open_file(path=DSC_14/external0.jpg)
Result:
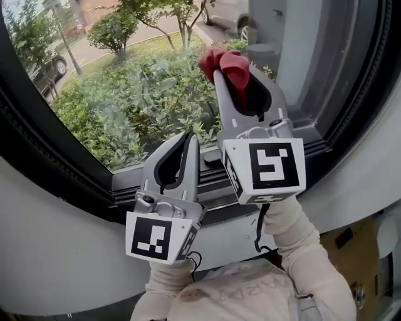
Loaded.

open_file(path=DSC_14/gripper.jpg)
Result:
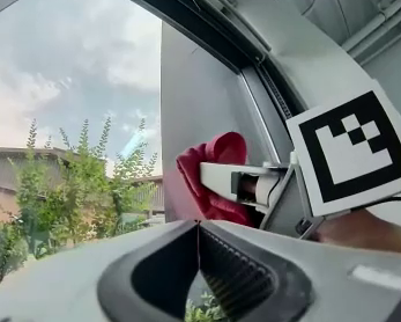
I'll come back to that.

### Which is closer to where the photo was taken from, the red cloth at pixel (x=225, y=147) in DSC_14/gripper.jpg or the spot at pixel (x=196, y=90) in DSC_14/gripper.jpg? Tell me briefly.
I'd say the red cloth at pixel (x=225, y=147) in DSC_14/gripper.jpg.

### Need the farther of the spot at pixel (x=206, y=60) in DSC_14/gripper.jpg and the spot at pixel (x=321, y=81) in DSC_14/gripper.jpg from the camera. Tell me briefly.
It would be the spot at pixel (x=206, y=60) in DSC_14/gripper.jpg.

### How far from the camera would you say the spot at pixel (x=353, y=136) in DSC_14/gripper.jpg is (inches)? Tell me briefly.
3.1 inches from the camera.

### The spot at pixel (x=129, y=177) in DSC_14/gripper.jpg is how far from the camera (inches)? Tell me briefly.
85.1 inches, roughly.

